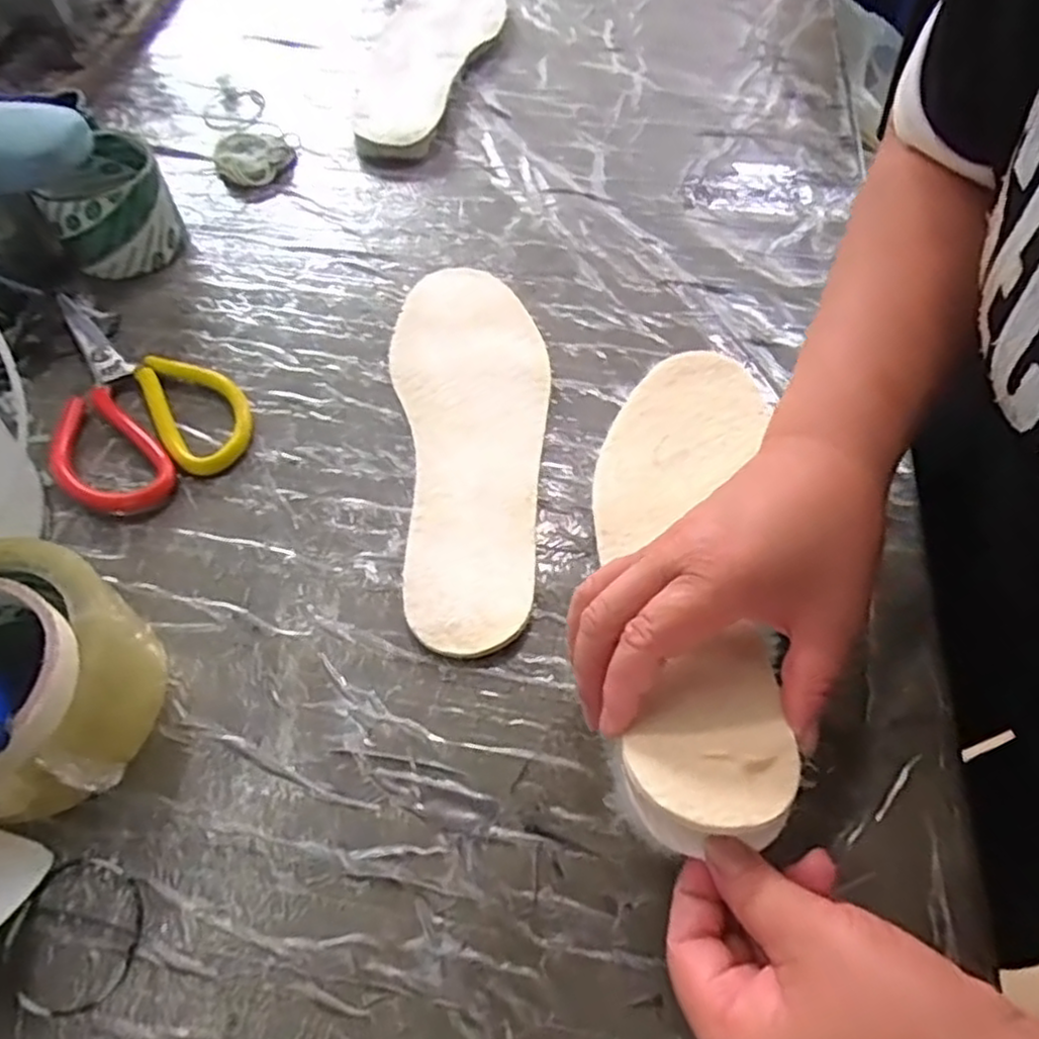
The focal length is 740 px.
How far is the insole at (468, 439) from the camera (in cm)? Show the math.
Opposite edges: (468, 268), (468, 657)
Physical span ≈ 22.8 cm
Span in the image = 657 - 268 = 389 px
Distance = focal length * physical span / span in the image = 740 * 22.8 / 389 = 43.4 cm
